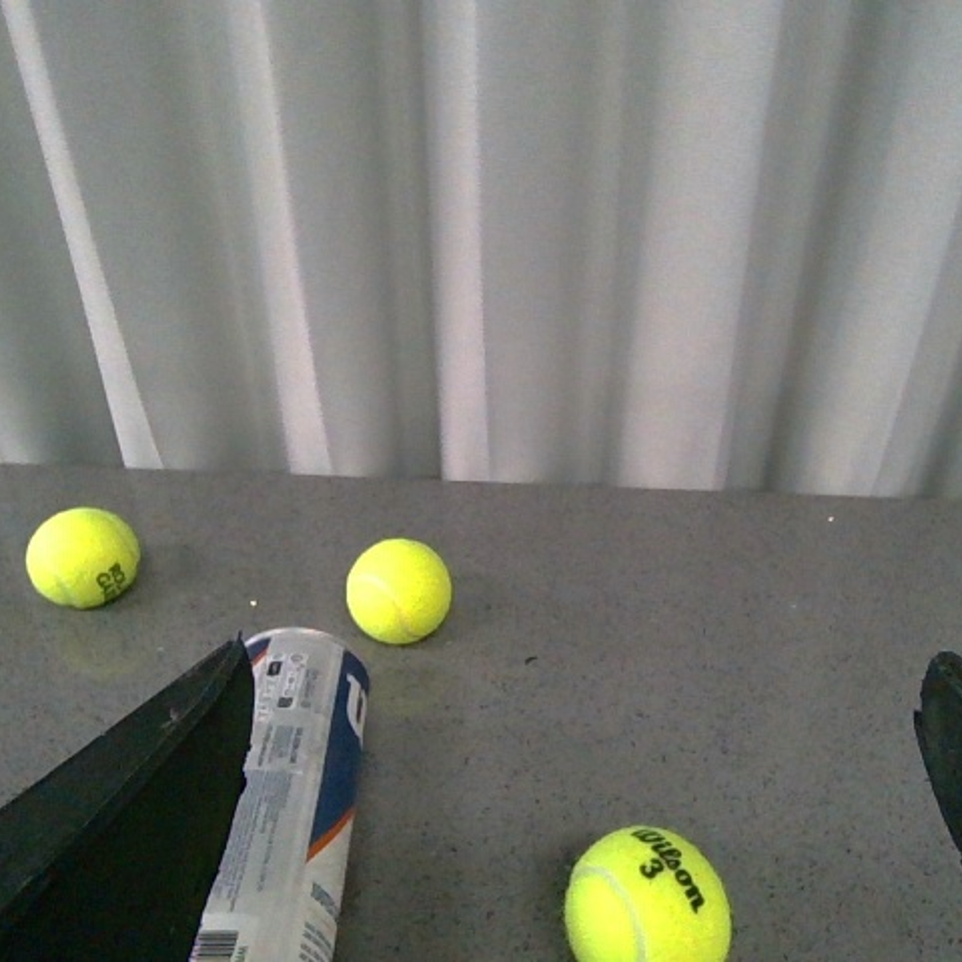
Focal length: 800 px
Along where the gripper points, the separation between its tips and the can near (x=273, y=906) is 10.7 centimetres.
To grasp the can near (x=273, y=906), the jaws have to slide left.
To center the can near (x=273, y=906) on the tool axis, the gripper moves 9.8 centimetres left and 22.1 centimetres down.
